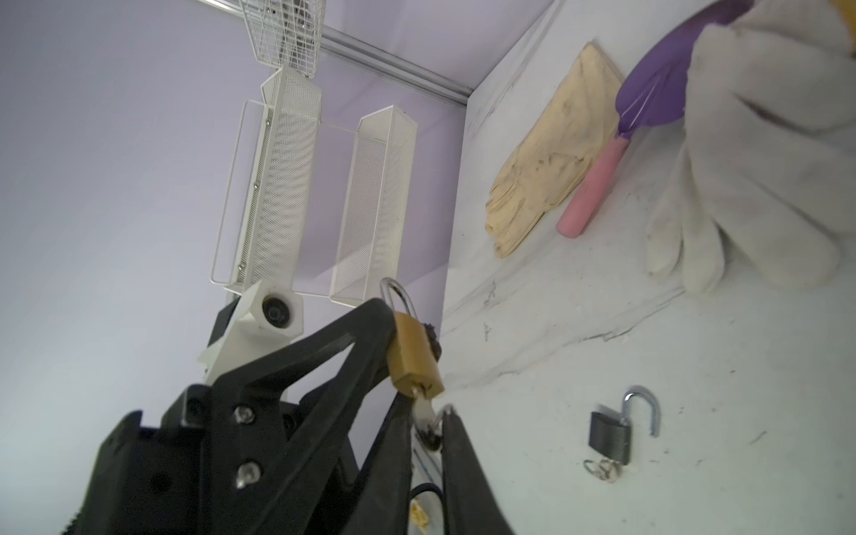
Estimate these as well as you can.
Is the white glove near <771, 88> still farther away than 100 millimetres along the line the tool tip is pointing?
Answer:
yes
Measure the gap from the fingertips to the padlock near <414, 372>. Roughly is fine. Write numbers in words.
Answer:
sixteen millimetres
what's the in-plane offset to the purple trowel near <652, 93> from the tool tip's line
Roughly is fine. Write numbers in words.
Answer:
right: one hundred ninety-six millimetres, up: ninety millimetres
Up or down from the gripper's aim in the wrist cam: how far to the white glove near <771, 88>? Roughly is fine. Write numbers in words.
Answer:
up: ninety-two millimetres
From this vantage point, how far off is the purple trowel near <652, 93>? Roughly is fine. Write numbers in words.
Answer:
two hundred fifty-two millimetres
